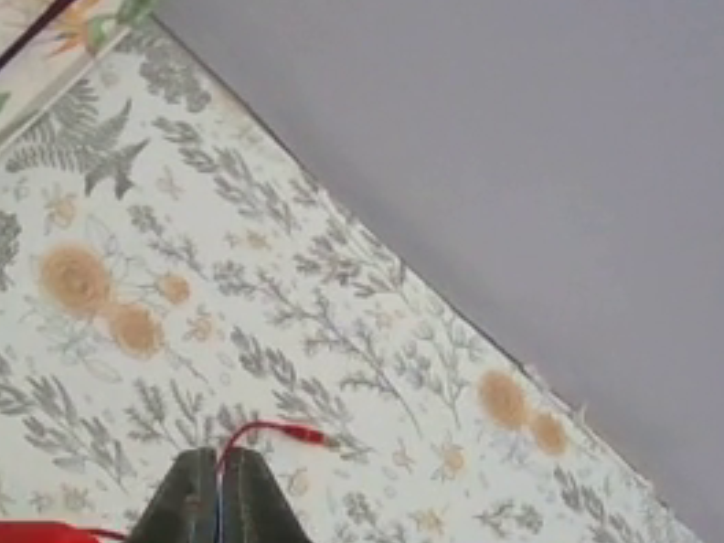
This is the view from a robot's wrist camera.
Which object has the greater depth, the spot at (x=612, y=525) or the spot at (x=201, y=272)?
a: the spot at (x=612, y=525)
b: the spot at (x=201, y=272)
a
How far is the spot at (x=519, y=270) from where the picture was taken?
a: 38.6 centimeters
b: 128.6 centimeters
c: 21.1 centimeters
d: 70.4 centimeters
d
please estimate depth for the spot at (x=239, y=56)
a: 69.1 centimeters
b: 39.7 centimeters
a
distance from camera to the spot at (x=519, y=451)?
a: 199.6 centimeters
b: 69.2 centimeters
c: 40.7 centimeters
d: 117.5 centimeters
b
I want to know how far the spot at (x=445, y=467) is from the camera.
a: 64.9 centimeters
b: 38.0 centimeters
a
